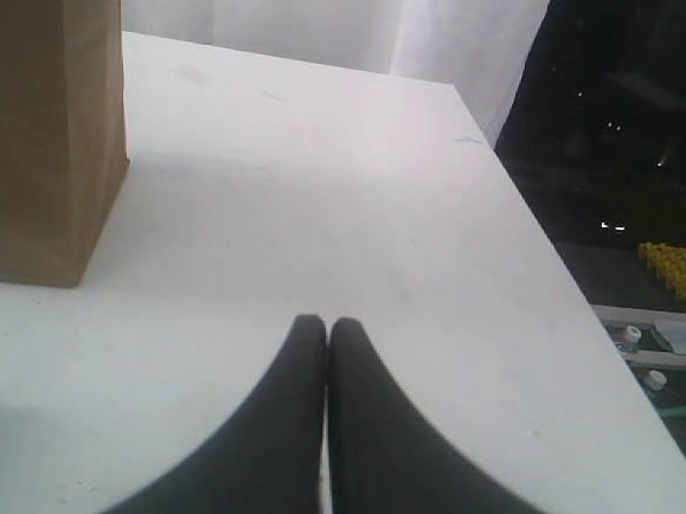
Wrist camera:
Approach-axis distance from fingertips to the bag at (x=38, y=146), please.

0.202 meters.

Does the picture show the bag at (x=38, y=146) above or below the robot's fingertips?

Above.

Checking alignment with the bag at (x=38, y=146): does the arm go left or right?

Left!

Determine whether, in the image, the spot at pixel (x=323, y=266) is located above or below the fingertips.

Above.

